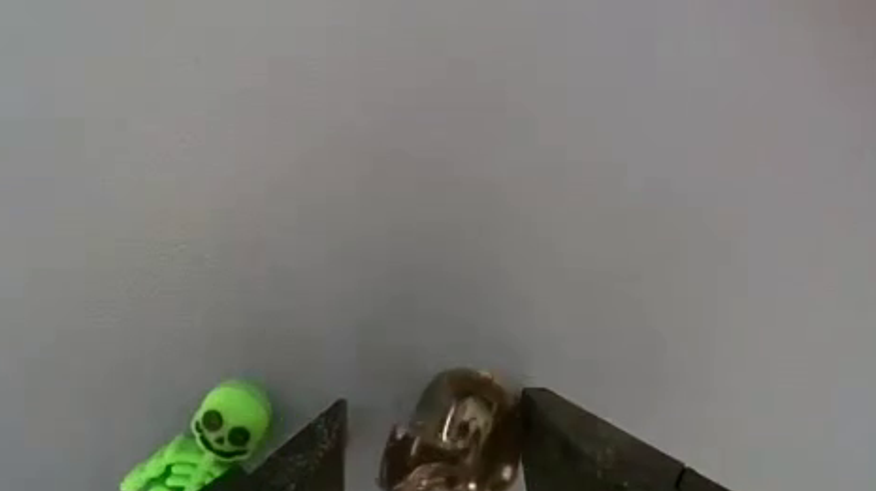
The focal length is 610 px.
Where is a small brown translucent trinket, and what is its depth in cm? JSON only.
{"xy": [454, 443], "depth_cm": 9.6}
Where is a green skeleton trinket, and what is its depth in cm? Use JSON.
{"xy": [202, 454], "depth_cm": 9.7}
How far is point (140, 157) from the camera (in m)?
0.100
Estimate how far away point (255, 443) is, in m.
0.097
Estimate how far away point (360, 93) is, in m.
0.103
